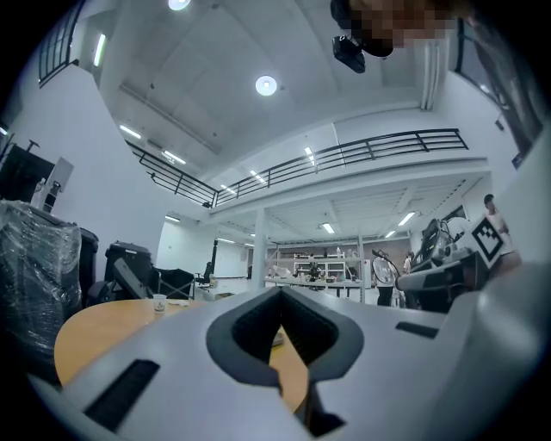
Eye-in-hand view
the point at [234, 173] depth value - 617cm
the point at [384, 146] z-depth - 218cm
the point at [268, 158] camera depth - 530cm
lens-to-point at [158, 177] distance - 310cm
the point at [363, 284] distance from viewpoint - 180cm
